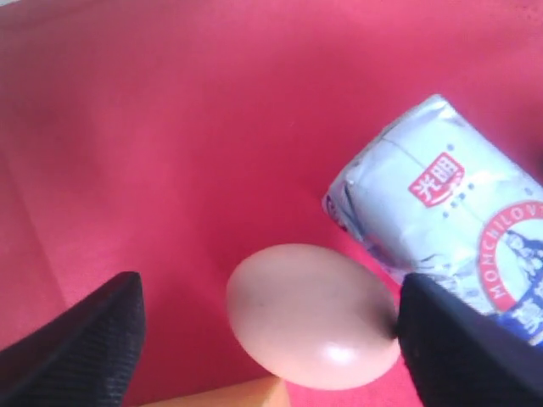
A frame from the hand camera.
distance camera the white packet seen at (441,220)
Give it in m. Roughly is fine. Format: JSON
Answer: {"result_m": 0.12}
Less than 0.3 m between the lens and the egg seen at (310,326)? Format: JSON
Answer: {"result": true}
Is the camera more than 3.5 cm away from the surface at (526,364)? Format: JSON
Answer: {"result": true}
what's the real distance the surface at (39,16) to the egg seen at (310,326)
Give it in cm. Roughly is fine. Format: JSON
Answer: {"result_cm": 16}
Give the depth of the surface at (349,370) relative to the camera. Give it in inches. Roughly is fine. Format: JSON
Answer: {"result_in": 5}
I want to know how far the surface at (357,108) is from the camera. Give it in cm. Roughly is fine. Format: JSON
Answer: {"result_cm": 18}
